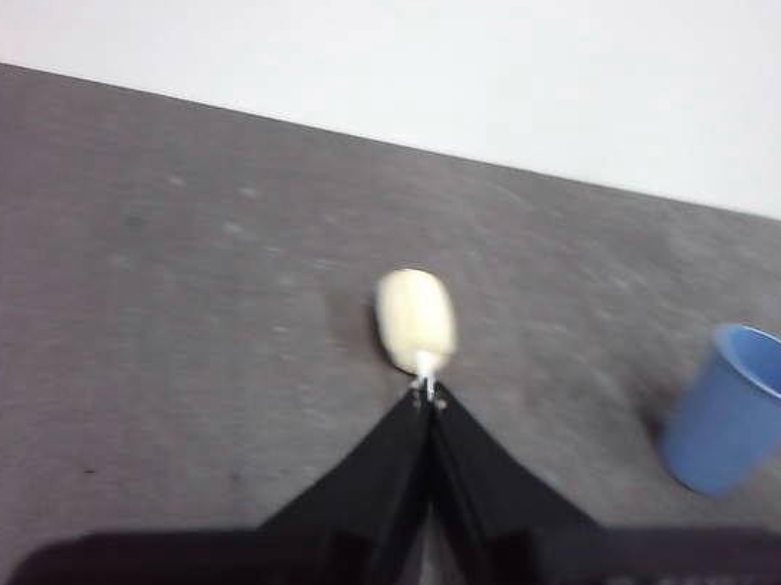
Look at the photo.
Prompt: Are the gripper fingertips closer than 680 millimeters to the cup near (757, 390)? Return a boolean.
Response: True

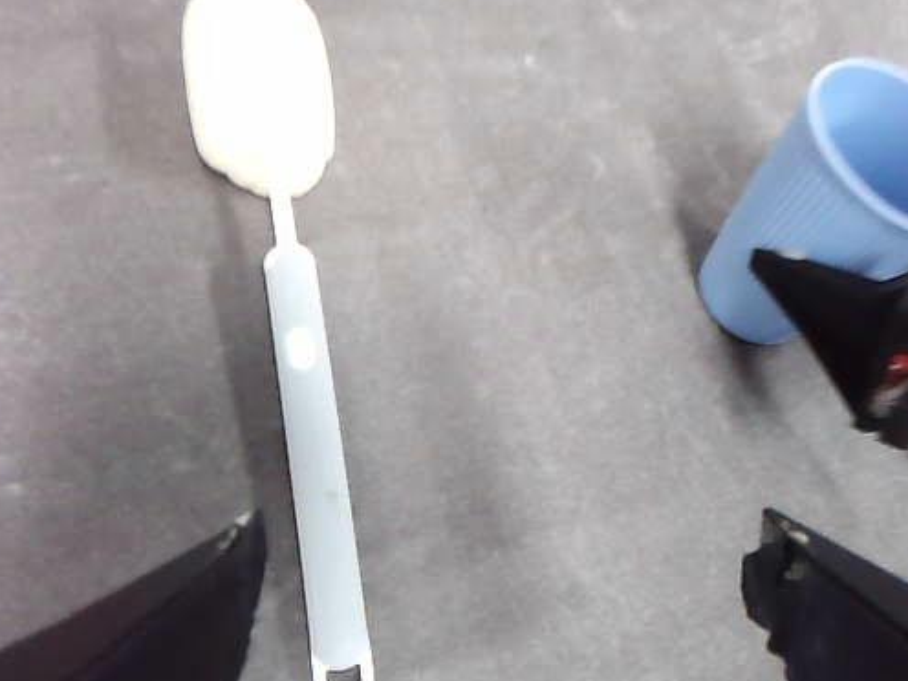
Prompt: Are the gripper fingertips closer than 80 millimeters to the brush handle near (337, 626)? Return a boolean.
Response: False

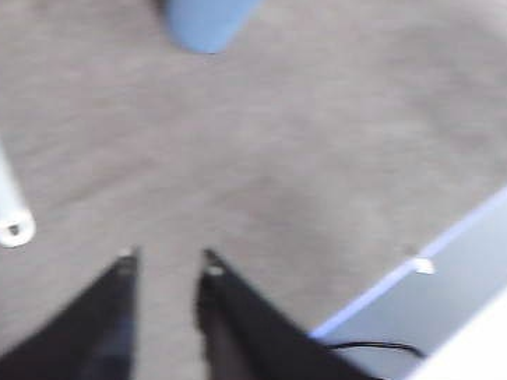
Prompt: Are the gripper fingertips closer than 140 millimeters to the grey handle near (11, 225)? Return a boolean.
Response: False

